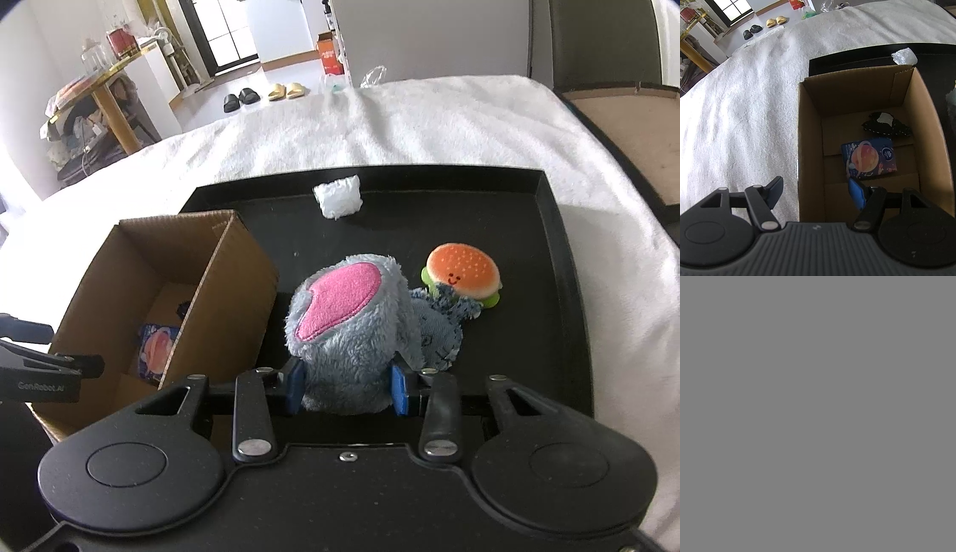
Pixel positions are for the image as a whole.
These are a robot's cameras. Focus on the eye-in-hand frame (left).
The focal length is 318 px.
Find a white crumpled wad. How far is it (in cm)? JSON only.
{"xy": [340, 196], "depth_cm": 28.9}
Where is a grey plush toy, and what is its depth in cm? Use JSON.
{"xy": [353, 314], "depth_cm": 12.3}
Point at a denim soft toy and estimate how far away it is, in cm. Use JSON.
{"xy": [442, 335], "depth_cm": 20.6}
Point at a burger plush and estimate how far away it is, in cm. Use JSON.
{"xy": [463, 276], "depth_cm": 21.2}
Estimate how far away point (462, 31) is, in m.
1.013
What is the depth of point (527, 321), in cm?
21.1
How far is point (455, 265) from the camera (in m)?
0.219
